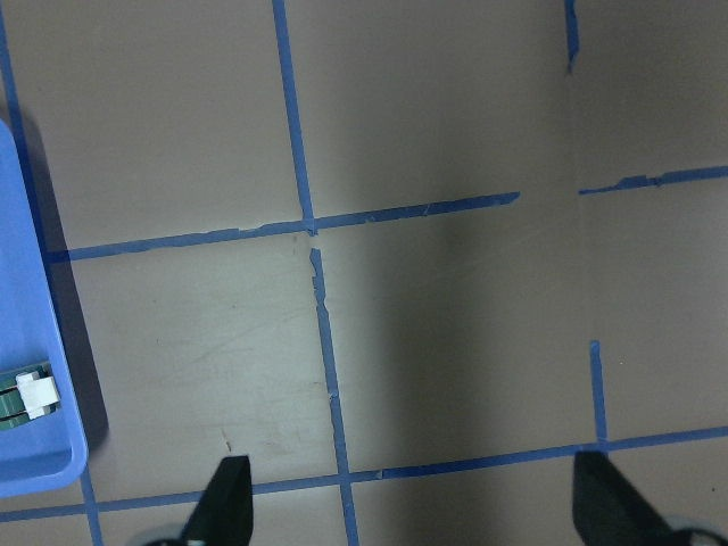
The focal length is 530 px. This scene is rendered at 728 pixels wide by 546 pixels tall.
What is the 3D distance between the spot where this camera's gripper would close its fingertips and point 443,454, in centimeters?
35.5

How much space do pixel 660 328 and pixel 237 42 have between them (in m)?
0.45

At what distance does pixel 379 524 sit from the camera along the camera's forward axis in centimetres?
50.1

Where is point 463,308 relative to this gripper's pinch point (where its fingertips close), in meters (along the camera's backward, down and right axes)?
(-0.315, -0.025, 0.073)

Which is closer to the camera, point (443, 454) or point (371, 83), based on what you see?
point (371, 83)

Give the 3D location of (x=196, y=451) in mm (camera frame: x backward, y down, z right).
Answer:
(-491, 167, -161)

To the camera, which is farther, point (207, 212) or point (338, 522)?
point (338, 522)

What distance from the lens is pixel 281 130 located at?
0.46 meters

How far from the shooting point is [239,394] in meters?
0.48

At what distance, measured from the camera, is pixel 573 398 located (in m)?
0.49

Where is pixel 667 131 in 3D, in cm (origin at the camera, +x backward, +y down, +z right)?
(-45.6, -12.2, 25.9)

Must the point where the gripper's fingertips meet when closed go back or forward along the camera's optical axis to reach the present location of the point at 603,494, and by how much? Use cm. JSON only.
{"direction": "back", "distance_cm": 3.3}

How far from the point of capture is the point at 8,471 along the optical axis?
1.570 feet

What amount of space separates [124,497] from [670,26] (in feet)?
2.12

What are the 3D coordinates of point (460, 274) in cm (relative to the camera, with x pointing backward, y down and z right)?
(-47.1, 0.2, 8.2)

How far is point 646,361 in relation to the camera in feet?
1.58

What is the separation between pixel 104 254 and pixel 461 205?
320 millimetres

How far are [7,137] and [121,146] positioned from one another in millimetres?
86

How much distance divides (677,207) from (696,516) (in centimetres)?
29.7

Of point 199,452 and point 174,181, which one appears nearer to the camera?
point 174,181

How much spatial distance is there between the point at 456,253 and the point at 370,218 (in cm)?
8.3

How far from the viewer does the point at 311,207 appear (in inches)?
18.25

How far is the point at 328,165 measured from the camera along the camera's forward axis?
0.46m

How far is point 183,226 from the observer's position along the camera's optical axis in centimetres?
46.5

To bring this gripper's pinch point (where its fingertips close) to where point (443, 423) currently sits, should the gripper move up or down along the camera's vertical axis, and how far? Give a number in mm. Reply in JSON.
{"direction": "down", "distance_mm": 82}
